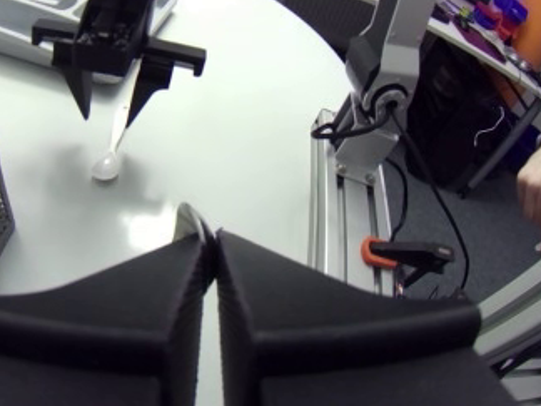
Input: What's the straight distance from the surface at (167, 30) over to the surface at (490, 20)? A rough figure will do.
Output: 6 ft
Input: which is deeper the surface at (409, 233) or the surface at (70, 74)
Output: The surface at (409, 233)
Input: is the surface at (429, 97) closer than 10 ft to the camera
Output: Yep
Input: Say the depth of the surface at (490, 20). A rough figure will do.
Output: 5 ft
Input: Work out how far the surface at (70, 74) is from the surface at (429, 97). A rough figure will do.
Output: 6 ft
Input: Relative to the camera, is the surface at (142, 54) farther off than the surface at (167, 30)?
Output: Nope
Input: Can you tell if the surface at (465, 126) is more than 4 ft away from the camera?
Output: Yep
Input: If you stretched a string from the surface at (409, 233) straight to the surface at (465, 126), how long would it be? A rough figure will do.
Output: 2 ft
